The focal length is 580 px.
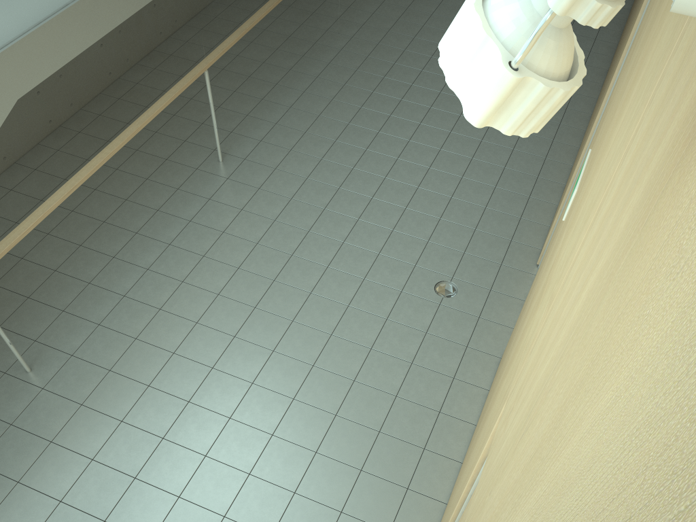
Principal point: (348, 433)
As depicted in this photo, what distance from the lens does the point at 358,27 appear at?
6.79 metres

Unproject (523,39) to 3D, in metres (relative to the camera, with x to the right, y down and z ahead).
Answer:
(0.13, -0.30, 0.44)

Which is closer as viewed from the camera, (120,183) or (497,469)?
(497,469)

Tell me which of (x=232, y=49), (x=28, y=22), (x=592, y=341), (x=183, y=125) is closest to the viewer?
(x=592, y=341)

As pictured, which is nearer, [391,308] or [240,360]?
[240,360]

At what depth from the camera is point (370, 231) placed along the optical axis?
4.96 meters

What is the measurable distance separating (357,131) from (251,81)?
1.40m

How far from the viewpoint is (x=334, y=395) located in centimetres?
406

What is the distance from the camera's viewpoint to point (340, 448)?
12.6 feet

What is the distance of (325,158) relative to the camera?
5.46 metres

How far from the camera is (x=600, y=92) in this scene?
6.00m

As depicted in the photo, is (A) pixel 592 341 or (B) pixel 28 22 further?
(B) pixel 28 22

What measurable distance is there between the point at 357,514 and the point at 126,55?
562 centimetres

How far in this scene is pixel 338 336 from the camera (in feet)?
14.2

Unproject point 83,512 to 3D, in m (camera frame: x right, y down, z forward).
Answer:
(-1.62, 0.48, 3.54)

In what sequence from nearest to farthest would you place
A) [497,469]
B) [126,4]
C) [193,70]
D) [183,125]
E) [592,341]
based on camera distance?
[592,341]
[497,469]
[126,4]
[193,70]
[183,125]

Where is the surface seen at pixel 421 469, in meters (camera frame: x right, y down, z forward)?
(0.48, 0.23, 3.78)

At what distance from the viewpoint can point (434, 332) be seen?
14.4 feet

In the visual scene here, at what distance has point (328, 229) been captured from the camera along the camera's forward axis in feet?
16.2

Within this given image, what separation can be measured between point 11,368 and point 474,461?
11.5ft

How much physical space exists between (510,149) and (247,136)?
8.40 feet

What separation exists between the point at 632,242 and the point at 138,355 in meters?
4.07

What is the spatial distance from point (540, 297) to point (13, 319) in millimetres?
3944
